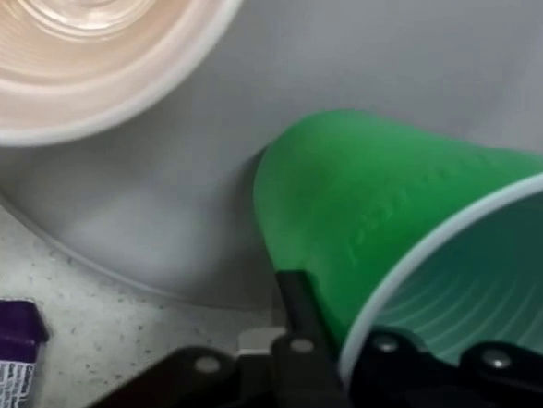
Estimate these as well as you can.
Can you measure the green cup near x=334, y=177 to the spot at pixel x=220, y=221, in cm? 8.9 centimeters
Give the depth of the spot at pixel x=220, y=221 relative to the camera. In cm, please. 25.8 centimeters
Say the depth of the green cup near x=334, y=177. In cm, please. 17.8 centimeters
